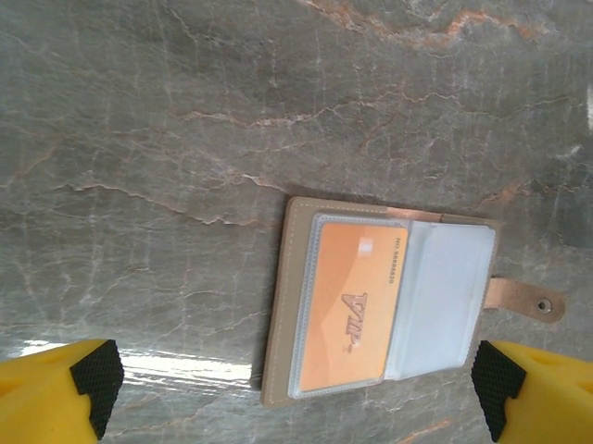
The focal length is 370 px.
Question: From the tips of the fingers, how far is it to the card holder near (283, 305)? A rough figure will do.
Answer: 8 centimeters

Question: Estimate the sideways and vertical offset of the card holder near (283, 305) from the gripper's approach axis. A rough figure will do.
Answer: left 1 centimeter, down 4 centimeters

